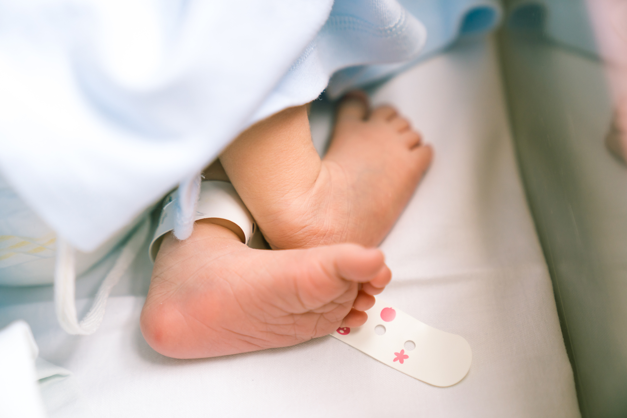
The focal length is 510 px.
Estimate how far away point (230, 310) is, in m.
0.14
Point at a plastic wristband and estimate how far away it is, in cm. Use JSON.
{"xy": [207, 208], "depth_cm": 16.7}
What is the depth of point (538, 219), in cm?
19.8
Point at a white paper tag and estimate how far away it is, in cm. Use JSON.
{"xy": [410, 345], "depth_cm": 16.5}
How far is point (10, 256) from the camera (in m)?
0.16
